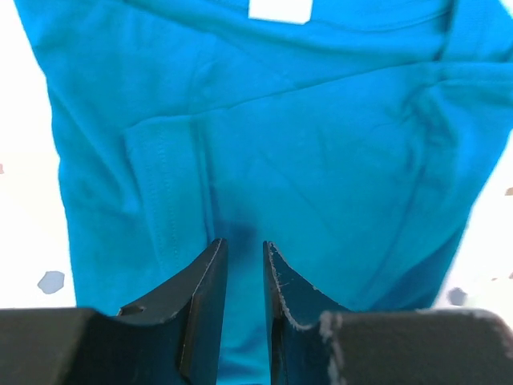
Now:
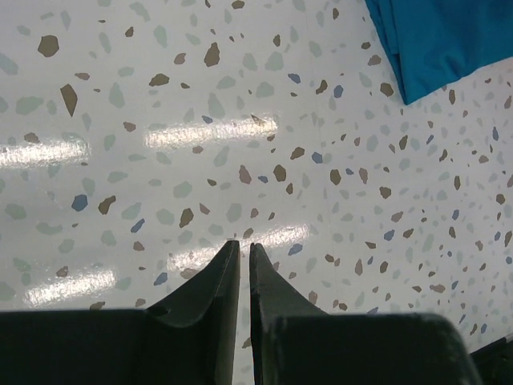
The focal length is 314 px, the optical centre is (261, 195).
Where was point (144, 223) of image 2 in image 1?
hidden
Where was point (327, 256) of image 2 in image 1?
out of view
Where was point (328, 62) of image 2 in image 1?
out of view
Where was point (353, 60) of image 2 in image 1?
out of view
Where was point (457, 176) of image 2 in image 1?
out of view
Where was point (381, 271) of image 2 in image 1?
out of view
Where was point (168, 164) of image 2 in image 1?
hidden
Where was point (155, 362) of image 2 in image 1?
on the gripper
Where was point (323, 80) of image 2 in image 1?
out of view
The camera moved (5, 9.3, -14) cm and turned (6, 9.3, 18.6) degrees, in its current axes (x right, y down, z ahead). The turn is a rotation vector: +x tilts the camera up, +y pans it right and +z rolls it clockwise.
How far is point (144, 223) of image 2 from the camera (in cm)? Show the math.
In image 1: hidden, so can't triangulate
Estimated depth ≈ 29.9 cm
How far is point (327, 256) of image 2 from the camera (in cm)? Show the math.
In image 1: out of view, so can't triangulate
Estimated depth ≈ 37.3 cm
